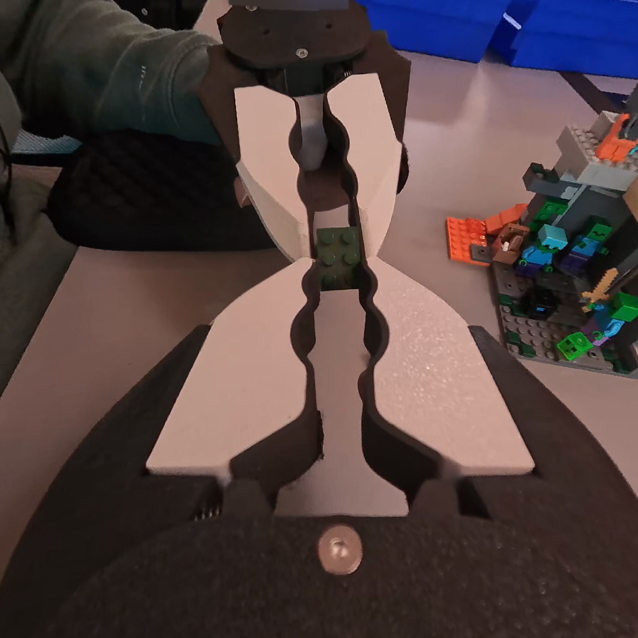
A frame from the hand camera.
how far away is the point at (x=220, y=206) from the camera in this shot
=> Approx. 26.7 cm
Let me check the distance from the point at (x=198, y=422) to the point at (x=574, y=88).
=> Approx. 70.7 cm
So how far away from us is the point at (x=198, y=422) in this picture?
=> Approx. 7.4 cm
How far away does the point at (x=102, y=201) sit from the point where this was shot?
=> Approx. 25.6 cm
